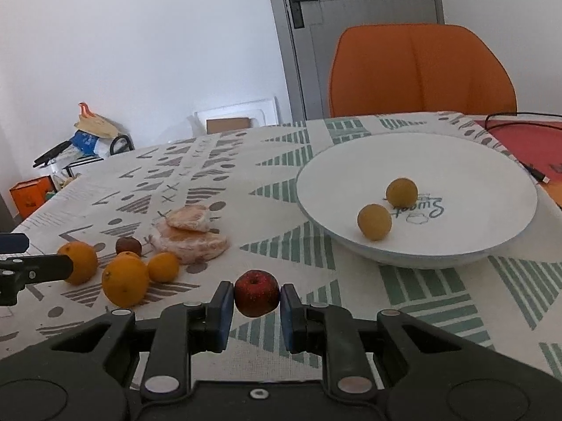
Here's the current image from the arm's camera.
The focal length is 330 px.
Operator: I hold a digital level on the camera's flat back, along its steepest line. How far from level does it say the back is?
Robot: roughly 59 deg
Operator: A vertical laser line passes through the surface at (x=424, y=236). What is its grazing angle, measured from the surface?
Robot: roughly 89 deg
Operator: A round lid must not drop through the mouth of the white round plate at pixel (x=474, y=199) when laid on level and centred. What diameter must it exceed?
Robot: roughly 19.1 cm
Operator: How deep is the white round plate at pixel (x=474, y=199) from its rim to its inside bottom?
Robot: roughly 3.3 cm
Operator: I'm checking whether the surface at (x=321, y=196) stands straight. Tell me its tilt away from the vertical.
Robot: roughly 51 deg
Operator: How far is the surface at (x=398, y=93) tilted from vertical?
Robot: roughly 21 deg
